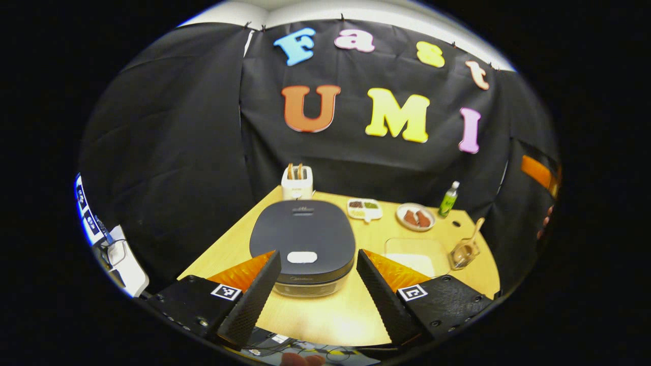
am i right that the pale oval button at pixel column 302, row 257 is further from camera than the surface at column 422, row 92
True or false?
False.
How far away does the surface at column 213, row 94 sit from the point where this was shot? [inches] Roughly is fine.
About 22 in.
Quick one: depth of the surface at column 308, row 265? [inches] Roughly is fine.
About 8 in.
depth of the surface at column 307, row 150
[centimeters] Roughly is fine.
About 82 cm.
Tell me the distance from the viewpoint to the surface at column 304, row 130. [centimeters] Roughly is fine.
About 79 cm.
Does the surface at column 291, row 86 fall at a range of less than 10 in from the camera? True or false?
False.
